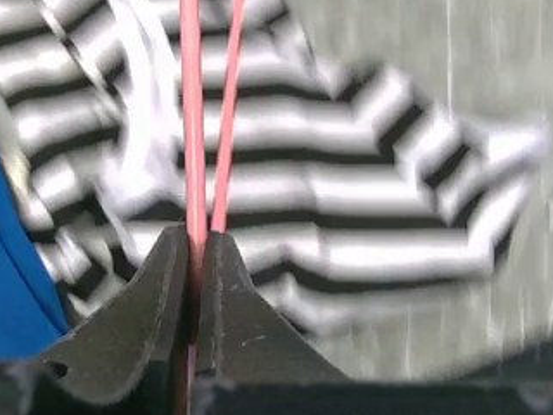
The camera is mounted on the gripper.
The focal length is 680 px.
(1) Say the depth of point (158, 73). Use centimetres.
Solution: The camera is 40.8 cm from point (158, 73).
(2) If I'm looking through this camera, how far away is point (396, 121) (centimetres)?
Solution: The depth is 42.0 cm.
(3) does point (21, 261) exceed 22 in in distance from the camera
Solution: no
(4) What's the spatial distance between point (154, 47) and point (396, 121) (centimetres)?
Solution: 15.6 cm
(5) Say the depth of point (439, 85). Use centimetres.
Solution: 48.3 cm.
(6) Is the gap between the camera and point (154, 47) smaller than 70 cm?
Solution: yes
